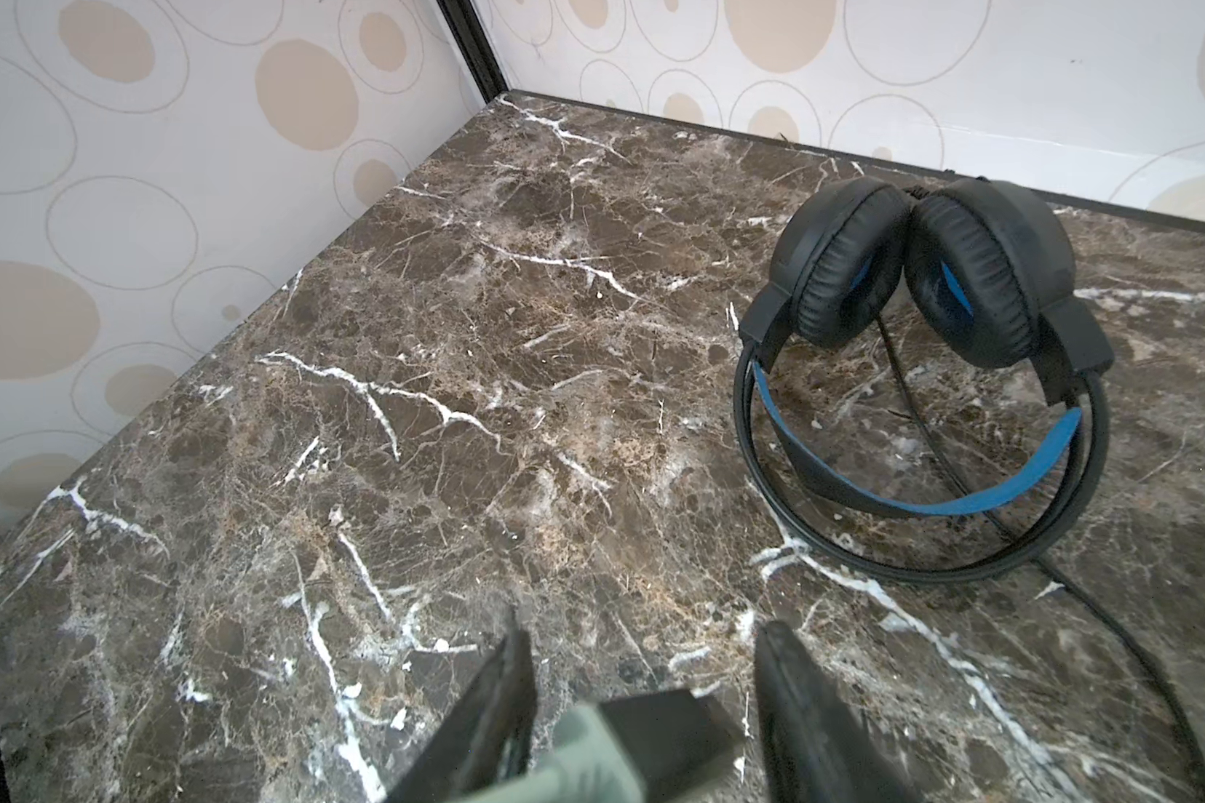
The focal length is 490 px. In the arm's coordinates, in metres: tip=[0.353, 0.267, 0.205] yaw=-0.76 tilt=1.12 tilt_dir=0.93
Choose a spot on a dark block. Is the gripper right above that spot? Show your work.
Dark block: at (675, 732)
Where the gripper would land: (731, 714)
Offset right in the image ≈ 0.007 m (measured in the arm's xy plane; from this camera angle, the point appears left of the landing spot)
Offset up in the image ≈ -0.013 m
Image right, in the arm's axes = (cos(yaw), sin(yaw)) = (cos(-0.76), sin(-0.76)) = (0.725, -0.689)
Image up, in the arm's axes = (-sin(yaw), cos(yaw)) = (0.689, 0.725)
Move = offset right · image right + offset up · image up = 0.007 · (0.725, -0.689) + (-0.013) · (0.689, 0.725) = (-0.004, -0.014) m
Target = tip + move = (0.353, 0.267) + (-0.004, -0.014) = (0.349, 0.253) m
Distance to move = √((-0.004)² + (-0.014)²) = 0.015 m
Lined up (within 0.02 m)? 0.015 < 0.02, so yes
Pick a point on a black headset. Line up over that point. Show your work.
Black headset: at (979, 282)
Where the gripper would land: (731, 714)
Offset right in the image ≈ 0.151 m
Offset up in the image ≈ 0.166 m
Image right, in the arm's axes = (cos(yaw), sin(yaw)) = (cos(-0.76), sin(-0.76)) = (0.725, -0.689)
Image up, in the arm's axes = (-sin(yaw), cos(yaw)) = (0.689, 0.725)
Move = offset right · image right + offset up · image up = 0.151 · (0.725, -0.689) + 0.166 · (0.689, 0.725) = (0.224, 0.016) m
Target = tip + move = (0.353, 0.267) + (0.224, 0.016) = (0.577, 0.283) m
Distance to move = √(0.224² + 0.016²) = 0.225 m
Lined up before moving (within 0.02 m)? 0.225 ≥ 0.02, so no
